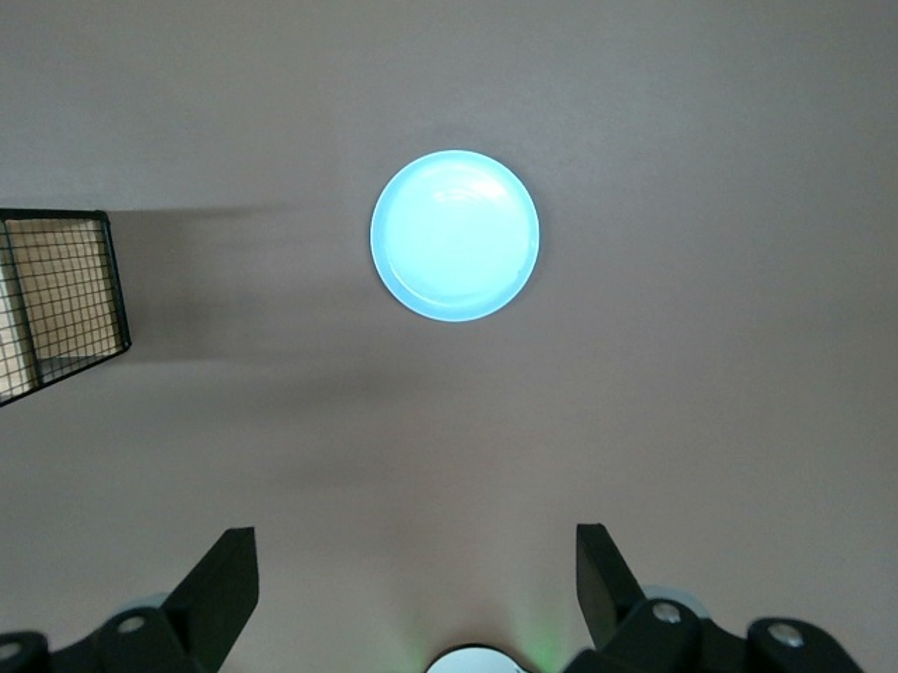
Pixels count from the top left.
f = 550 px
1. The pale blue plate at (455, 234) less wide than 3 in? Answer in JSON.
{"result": false}
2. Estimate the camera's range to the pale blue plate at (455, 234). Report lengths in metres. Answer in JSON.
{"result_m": 0.612}
